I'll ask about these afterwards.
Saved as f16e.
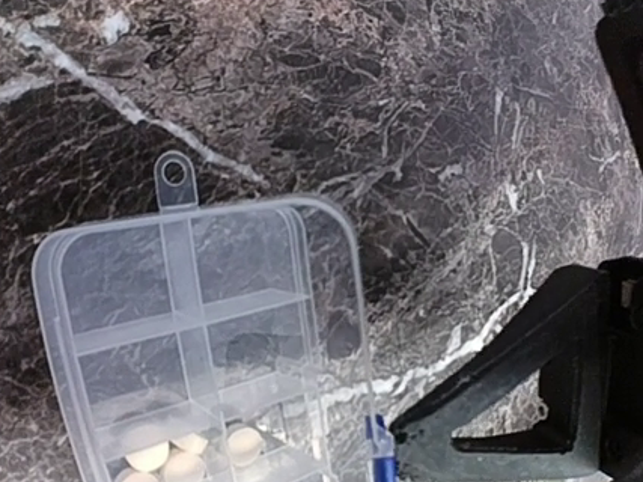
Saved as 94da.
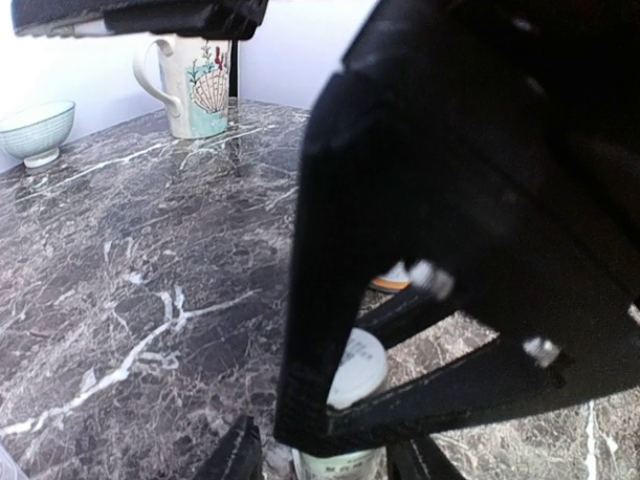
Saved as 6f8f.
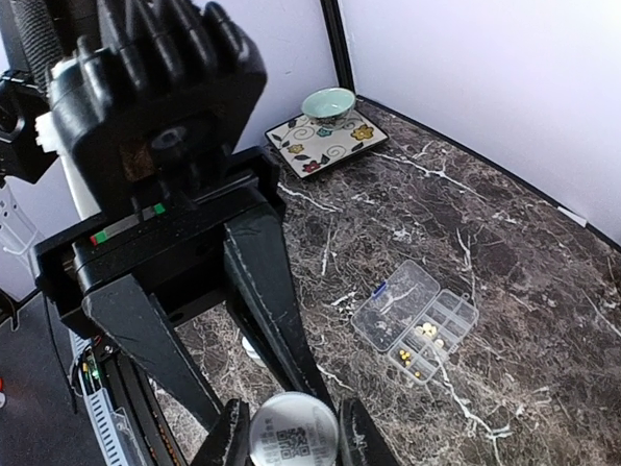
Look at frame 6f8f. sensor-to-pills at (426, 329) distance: 0.452 meters
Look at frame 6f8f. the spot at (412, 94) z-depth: 0.729 meters
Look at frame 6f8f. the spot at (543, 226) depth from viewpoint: 0.511 meters
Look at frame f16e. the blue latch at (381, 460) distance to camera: 0.111 meters
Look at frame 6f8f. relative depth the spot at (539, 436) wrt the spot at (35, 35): 0.241 meters
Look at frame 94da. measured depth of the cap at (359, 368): 0.076 meters
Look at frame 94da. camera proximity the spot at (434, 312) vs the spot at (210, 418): the spot at (434, 312)
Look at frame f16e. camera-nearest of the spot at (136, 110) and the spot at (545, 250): the spot at (136, 110)
